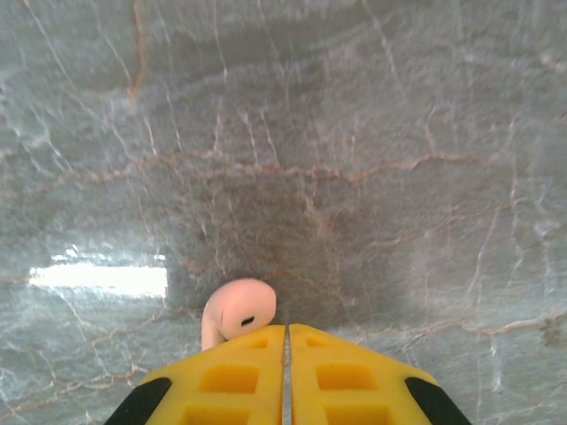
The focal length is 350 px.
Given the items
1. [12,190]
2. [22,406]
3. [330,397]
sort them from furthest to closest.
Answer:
[22,406] > [12,190] > [330,397]

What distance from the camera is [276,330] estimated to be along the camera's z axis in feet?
0.276

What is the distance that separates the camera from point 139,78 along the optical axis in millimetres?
73

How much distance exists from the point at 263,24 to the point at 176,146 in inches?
1.27

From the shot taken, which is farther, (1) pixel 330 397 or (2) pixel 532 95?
(2) pixel 532 95

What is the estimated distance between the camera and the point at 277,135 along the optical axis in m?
0.080

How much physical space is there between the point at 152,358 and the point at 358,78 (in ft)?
0.302

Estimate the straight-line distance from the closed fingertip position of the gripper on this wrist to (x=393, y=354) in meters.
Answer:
0.035

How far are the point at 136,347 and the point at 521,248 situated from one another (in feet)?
0.365

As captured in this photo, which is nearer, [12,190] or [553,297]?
[12,190]

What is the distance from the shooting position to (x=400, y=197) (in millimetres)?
88

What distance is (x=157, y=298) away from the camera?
9.1cm

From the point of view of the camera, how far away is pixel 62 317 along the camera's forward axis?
0.091 metres

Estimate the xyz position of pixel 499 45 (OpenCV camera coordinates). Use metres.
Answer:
(0.048, -0.037, 0.077)

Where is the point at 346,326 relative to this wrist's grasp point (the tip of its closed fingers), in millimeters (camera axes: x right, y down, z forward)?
(17, -1, 7)

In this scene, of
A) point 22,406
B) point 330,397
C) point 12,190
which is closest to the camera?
point 330,397

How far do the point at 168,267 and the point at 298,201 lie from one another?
3.7cm

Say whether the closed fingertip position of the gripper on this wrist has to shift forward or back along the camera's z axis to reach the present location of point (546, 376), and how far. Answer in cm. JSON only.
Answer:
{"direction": "forward", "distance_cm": 2.1}

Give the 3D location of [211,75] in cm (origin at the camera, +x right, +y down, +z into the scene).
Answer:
(-1.6, -2.9, 7.4)

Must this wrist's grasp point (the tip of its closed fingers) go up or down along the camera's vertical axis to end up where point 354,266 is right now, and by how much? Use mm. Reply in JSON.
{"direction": "up", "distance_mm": 20}

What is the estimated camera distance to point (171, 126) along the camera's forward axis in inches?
3.04

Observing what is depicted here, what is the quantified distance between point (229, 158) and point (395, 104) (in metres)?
0.041

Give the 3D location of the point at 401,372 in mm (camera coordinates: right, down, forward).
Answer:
(22, 31, 65)

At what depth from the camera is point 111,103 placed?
7.4 cm

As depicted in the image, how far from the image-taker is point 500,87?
81 mm

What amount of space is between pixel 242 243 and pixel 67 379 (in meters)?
0.065
